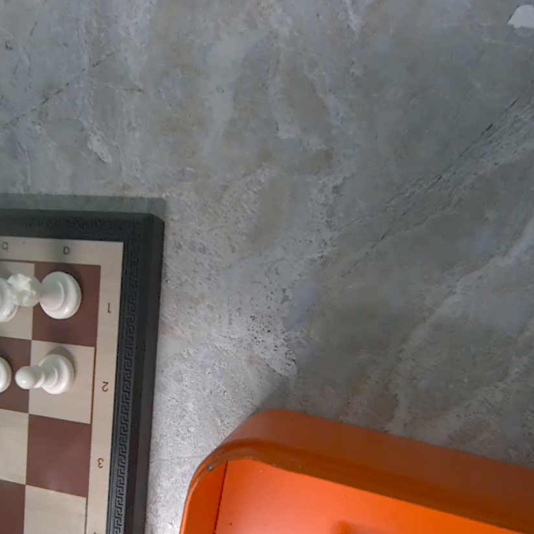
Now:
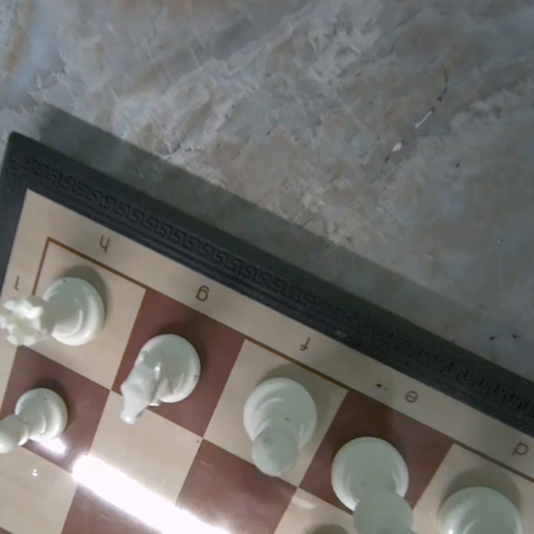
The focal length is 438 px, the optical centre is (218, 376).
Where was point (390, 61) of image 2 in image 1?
out of view
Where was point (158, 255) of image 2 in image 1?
out of view
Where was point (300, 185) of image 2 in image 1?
out of view
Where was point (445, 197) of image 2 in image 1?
out of view
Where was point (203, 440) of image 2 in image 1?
out of view
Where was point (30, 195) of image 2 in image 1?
out of view
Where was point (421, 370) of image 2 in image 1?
out of view
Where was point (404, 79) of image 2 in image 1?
out of view
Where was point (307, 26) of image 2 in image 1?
out of view
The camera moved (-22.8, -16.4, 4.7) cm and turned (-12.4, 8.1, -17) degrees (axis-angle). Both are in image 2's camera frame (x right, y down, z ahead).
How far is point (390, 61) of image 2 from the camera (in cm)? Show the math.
In image 1: out of view, so can't triangulate
Depth ≈ 11.4 cm
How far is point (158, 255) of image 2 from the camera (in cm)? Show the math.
In image 1: out of view, so can't triangulate
Depth ≈ 12.0 cm
